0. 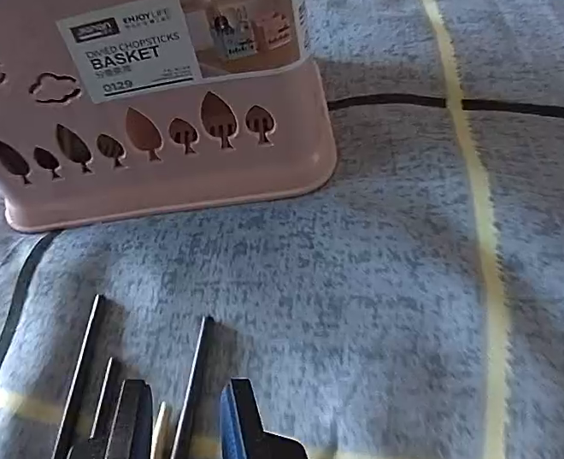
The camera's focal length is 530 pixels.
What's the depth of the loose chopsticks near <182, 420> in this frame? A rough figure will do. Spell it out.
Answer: Fifteen centimetres
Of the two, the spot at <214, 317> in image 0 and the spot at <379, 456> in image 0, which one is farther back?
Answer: The spot at <214, 317> in image 0
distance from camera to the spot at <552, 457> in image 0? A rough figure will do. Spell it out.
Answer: Twelve centimetres
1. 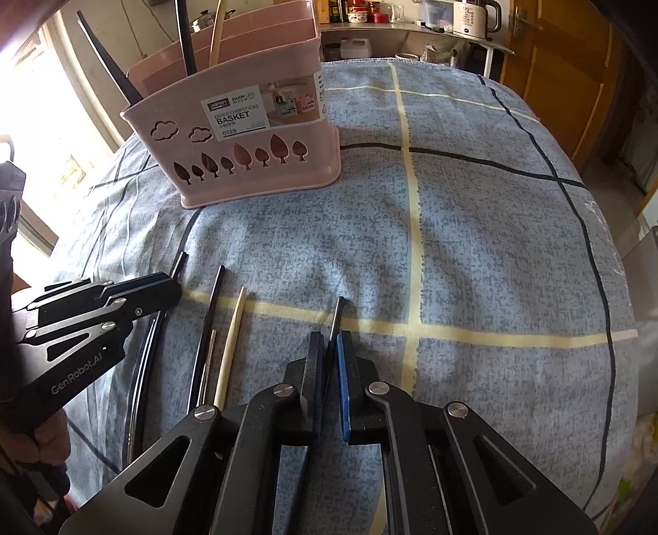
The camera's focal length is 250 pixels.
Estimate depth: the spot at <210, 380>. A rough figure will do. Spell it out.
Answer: Twelve centimetres
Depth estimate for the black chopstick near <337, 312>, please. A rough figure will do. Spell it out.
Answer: Thirteen centimetres
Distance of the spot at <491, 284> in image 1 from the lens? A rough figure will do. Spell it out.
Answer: Twelve centimetres
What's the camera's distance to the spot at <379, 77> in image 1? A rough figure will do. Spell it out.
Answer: Twenty-eight centimetres
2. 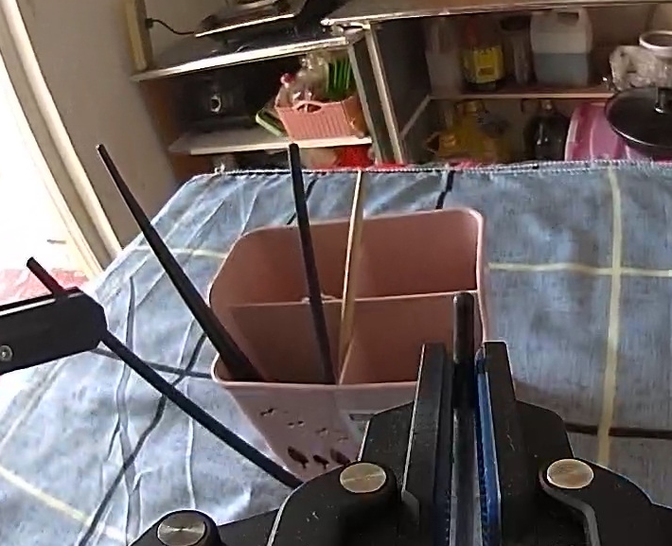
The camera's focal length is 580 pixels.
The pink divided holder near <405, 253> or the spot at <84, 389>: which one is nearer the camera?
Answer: The pink divided holder near <405, 253>
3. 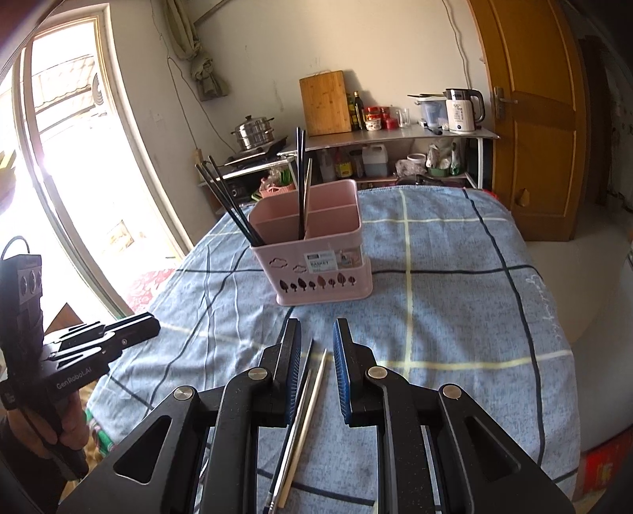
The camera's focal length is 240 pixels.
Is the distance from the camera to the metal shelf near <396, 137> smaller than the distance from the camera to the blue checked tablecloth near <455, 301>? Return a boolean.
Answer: False
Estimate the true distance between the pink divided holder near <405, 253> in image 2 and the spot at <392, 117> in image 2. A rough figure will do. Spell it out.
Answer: One hundred twelve centimetres
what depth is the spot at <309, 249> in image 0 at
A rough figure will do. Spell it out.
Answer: Eighteen centimetres
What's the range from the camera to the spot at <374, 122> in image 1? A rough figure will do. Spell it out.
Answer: Twenty-two centimetres
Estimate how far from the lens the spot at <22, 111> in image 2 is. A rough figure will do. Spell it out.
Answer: One hundred thirty-six centimetres
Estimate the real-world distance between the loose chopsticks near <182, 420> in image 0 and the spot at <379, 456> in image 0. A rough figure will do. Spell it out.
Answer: Six centimetres
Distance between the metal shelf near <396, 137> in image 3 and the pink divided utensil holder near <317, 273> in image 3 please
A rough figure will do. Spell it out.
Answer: One hundred seven centimetres
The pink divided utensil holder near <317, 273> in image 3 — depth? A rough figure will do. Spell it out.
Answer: Thirty-three centimetres
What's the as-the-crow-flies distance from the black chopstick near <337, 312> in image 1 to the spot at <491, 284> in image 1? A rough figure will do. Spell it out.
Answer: Nine centimetres
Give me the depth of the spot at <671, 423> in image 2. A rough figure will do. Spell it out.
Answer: Thirty-one centimetres
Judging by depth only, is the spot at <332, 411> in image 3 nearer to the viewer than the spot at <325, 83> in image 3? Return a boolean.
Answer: True
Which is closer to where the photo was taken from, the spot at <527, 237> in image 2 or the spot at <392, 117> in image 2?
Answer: The spot at <527, 237> in image 2
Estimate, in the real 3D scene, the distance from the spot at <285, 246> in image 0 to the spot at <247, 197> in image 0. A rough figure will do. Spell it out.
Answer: Three centimetres
